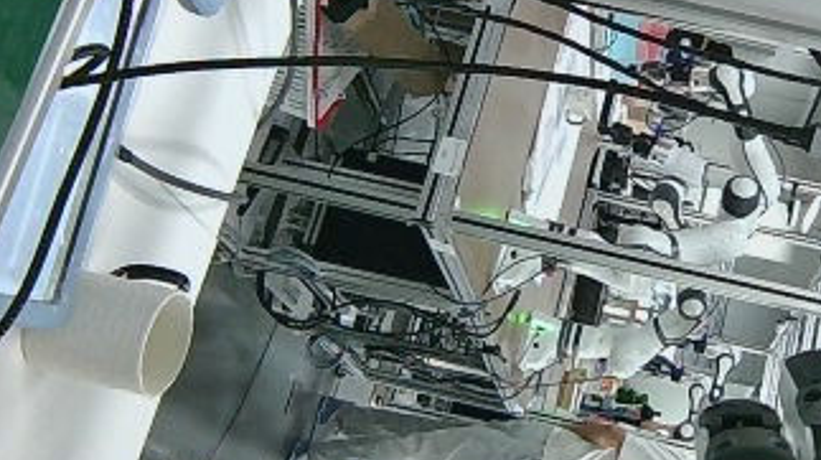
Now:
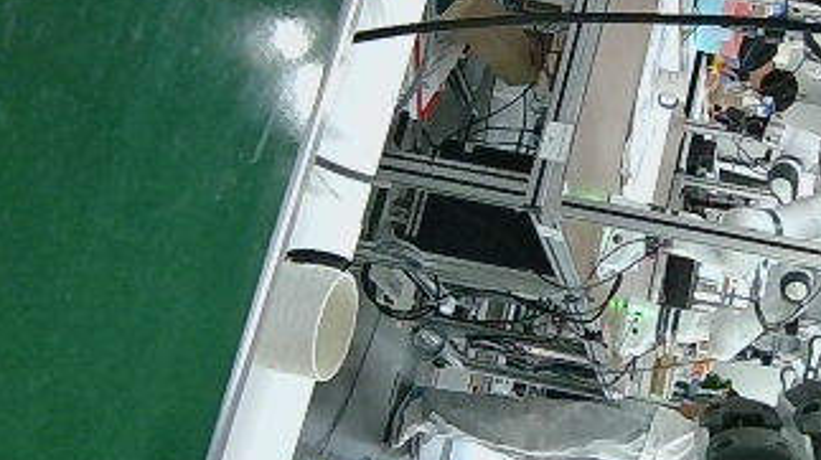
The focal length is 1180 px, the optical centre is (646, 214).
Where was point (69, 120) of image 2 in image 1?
out of view
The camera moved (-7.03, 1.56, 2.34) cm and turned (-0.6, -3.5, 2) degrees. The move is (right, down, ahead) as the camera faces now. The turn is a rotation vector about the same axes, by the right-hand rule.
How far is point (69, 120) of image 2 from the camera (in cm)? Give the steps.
In image 1: out of view, so can't triangulate
Estimated depth ≈ 20.3 cm
